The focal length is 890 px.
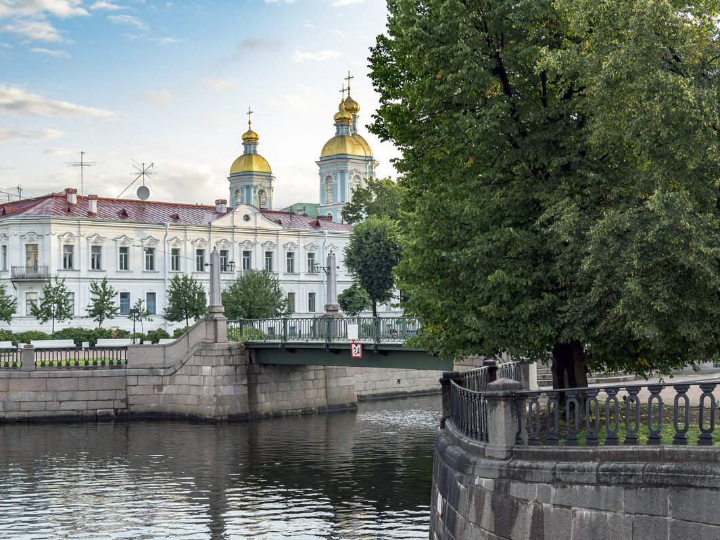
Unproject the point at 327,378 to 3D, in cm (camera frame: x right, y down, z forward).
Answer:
(-135, 452, 3699)

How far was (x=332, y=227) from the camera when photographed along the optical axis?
70.0 metres

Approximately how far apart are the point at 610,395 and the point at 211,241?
5323 centimetres

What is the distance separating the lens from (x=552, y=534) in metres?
9.67

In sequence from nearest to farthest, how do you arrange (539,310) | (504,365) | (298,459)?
(539,310) < (504,365) < (298,459)

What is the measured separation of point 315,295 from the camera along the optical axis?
67.4m

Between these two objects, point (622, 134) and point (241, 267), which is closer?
point (622, 134)

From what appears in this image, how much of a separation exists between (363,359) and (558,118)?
620 inches

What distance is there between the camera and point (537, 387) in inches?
1301

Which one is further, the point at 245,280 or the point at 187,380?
the point at 245,280

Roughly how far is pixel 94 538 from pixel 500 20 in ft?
39.7

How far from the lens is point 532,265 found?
1509cm

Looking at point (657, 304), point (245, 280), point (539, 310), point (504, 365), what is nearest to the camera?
point (657, 304)

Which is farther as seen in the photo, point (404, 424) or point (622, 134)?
point (404, 424)

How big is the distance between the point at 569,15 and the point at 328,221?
58.9 metres

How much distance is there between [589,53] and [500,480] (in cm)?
772

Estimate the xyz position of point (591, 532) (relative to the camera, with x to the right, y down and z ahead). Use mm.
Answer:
(2414, 2746, 9316)

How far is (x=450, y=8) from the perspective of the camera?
15372 millimetres

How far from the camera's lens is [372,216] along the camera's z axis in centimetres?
7013

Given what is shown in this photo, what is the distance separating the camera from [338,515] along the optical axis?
60.7 ft

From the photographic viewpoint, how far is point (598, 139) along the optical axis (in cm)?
1401

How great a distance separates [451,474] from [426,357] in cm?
1583

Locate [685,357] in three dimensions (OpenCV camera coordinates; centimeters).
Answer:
(550, 148, 1508)
